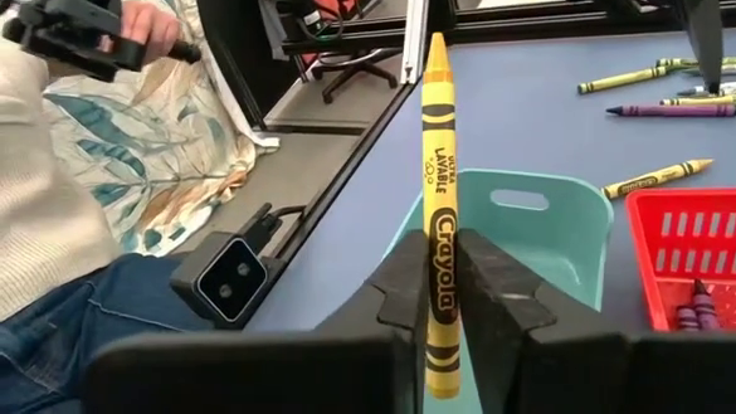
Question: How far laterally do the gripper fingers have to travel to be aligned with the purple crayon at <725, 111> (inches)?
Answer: 9.5 inches right.

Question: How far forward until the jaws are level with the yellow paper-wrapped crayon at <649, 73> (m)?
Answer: About 0.297 metres.

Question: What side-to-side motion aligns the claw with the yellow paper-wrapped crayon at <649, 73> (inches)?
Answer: 8.6 inches right.

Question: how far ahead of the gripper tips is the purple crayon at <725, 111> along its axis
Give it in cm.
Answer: About 22.2 centimetres.

